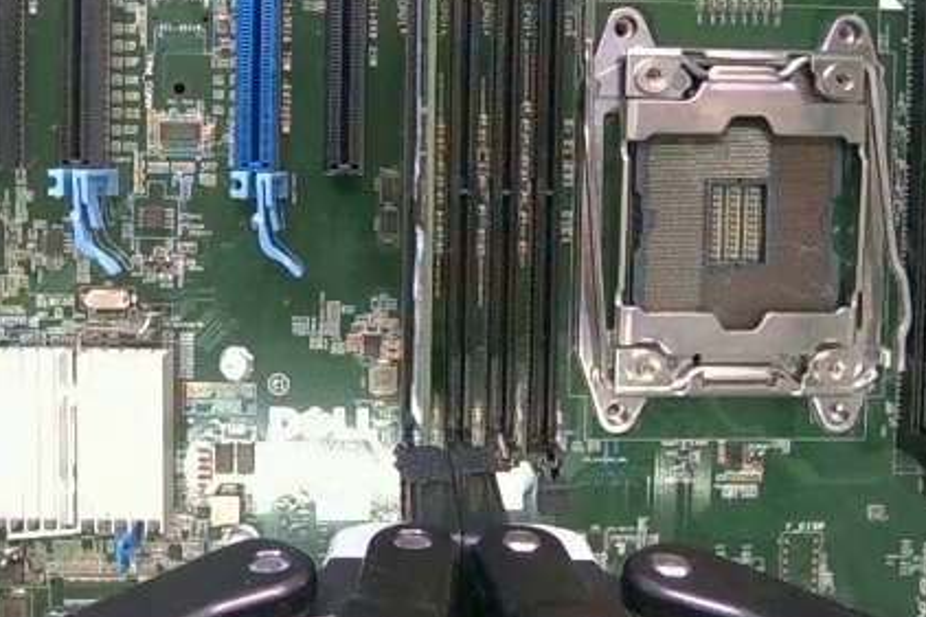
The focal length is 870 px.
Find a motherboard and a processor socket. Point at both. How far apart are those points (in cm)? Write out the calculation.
Motherboard: at (549, 73), depth ≈ 20.8 cm
Processor socket: at (753, 244), depth ≈ 21.0 cm
Difference in the image plane ≈ 6.5 cm
Depth difference = 21.0 - 20.8 = 0.2 cm
Total distance = sqrt(difference in the image plane^2 + depth difference^2) = sqrt(6.5^2 + 0.2^2) = 6.5 cm
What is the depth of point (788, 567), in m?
0.216
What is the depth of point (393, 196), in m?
0.209
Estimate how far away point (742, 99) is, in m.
0.203
